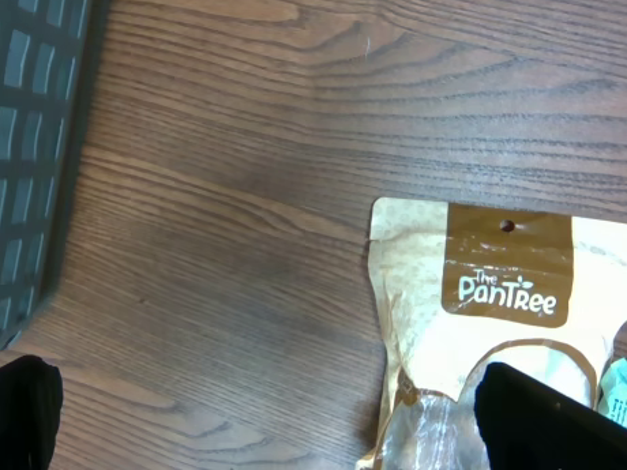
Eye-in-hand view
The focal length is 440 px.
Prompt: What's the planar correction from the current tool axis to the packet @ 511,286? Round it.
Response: Right: 14 cm, then down: 7 cm

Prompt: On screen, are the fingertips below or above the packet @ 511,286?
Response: Below

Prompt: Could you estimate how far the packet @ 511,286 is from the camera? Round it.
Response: 25 cm

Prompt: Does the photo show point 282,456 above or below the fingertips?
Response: Below

